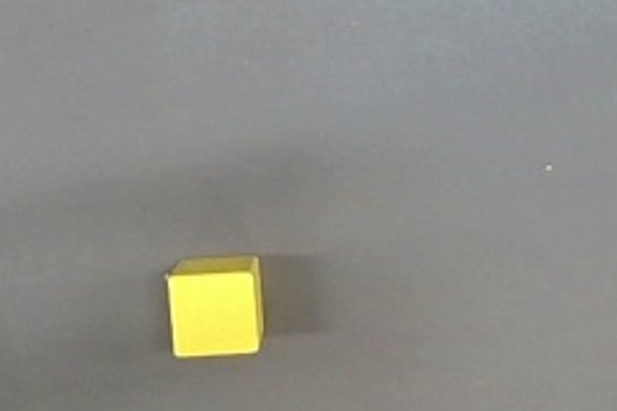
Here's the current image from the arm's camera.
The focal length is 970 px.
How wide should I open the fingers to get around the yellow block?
About 5.3 cm.
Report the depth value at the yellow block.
The depth is 56.4 cm.
